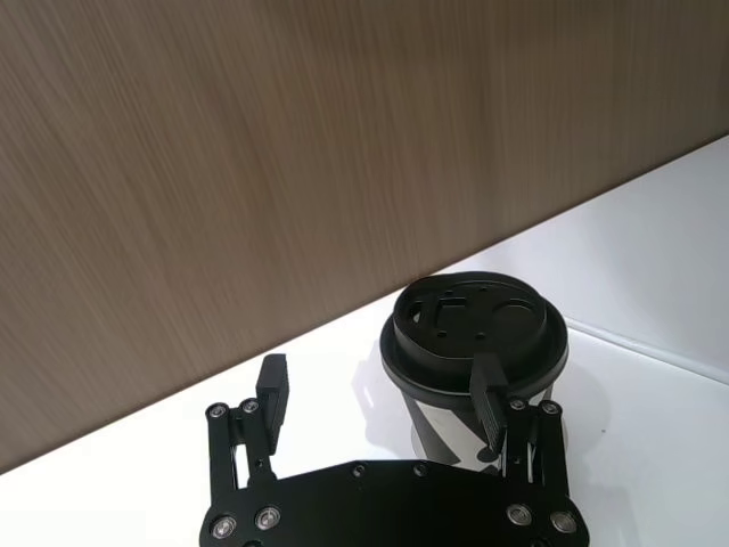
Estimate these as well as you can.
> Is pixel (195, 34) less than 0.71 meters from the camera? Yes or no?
Yes.
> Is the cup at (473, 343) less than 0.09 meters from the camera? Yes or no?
No.
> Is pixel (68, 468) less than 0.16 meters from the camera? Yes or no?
No.
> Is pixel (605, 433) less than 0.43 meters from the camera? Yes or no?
Yes.
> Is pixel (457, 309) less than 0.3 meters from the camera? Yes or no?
Yes.
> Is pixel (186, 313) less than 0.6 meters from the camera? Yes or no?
Yes.
